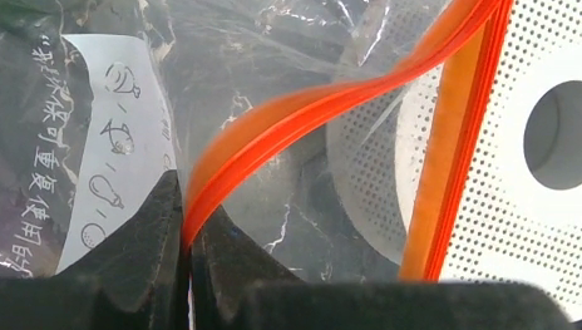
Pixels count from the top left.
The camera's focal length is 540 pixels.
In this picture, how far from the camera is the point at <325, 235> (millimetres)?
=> About 325 millimetres.
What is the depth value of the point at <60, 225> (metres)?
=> Roughly 0.261 metres.
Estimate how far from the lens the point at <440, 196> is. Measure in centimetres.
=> Somewhere near 16.7 centimetres.
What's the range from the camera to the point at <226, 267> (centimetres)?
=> Its depth is about 8.3 centimetres.
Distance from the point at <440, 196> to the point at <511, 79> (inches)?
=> The distance is about 5.0 inches.
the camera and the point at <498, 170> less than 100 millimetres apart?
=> no
